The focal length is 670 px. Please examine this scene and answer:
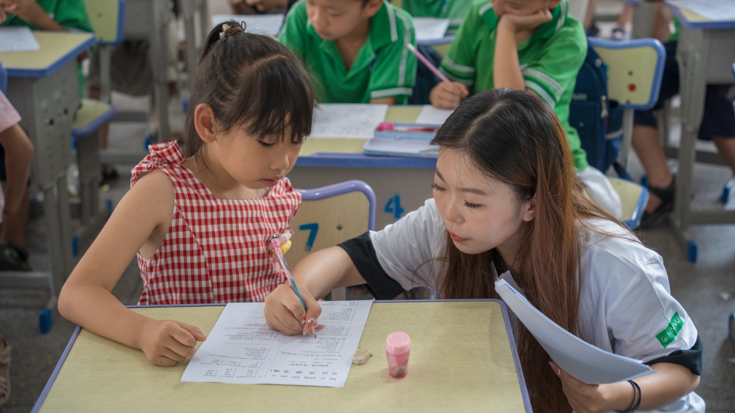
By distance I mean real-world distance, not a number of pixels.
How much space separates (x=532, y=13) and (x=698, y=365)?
1.31 m

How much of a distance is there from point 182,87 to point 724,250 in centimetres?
343

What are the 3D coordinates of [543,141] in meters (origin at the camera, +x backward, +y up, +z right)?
(-1.08, 0.10, 0.28)

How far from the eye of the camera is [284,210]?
143 cm

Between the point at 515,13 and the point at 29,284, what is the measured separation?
6.31 ft

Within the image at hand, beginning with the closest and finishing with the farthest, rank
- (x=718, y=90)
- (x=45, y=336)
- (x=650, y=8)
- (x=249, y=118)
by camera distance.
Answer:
(x=249, y=118) < (x=45, y=336) < (x=718, y=90) < (x=650, y=8)

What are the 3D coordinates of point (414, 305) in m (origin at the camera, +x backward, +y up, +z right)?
(-1.11, -0.16, 0.08)

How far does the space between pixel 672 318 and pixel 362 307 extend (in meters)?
0.49

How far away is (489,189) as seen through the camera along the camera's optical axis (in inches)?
42.4

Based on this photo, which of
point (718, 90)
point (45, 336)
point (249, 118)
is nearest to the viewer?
point (249, 118)

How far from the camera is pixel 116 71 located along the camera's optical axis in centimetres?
380

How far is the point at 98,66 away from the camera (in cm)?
373

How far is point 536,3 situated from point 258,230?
46.8 inches

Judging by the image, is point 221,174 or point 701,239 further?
point 701,239

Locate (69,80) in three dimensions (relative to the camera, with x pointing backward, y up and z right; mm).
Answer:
(-2412, 452, -1065)

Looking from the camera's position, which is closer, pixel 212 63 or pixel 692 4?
pixel 212 63

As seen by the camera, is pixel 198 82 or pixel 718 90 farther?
pixel 718 90

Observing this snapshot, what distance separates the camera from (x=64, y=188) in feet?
7.95

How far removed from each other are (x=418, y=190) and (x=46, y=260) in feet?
5.56

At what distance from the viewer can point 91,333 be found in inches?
41.7

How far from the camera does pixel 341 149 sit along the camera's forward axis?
1903 mm

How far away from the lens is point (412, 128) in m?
1.95

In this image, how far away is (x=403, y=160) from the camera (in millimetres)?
1820
